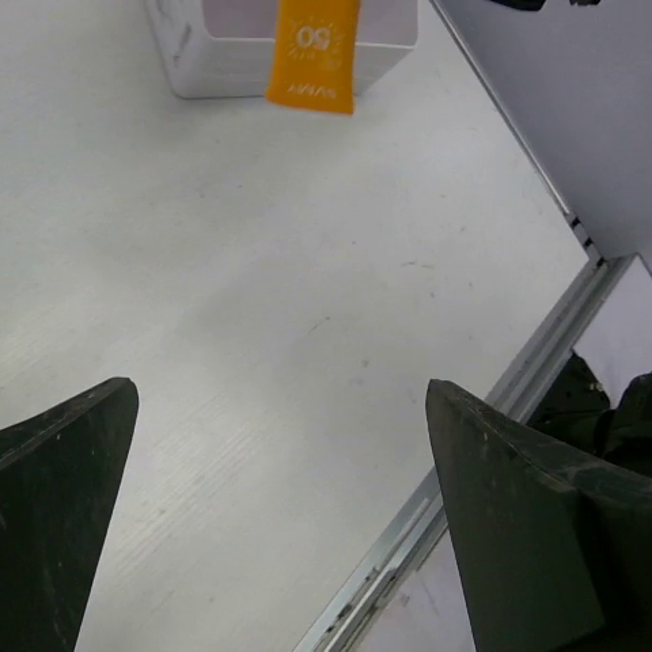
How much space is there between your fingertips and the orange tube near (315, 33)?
~16.9 cm

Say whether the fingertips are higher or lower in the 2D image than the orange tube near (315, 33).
lower

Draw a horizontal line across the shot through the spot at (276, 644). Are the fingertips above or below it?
above

